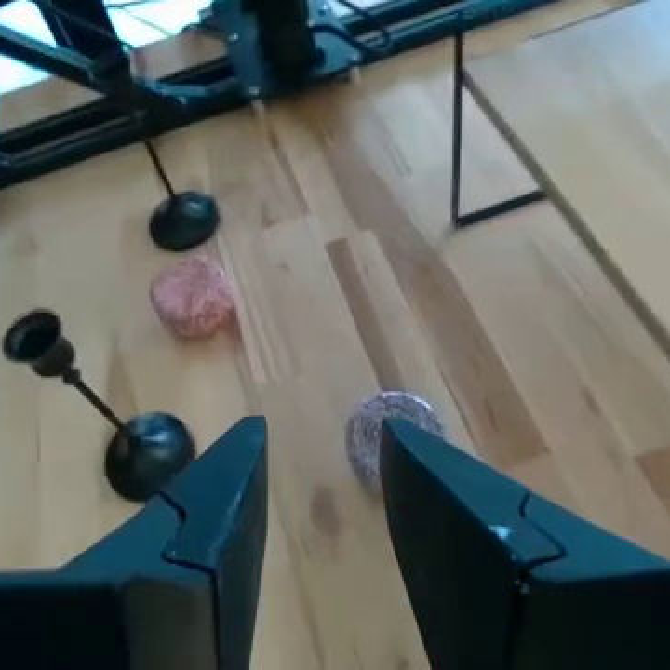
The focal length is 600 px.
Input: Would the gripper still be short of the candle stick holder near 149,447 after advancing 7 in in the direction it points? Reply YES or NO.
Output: YES
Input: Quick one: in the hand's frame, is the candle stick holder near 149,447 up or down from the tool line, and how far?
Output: 6.7 in down
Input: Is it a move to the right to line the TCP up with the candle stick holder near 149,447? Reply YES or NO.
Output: NO
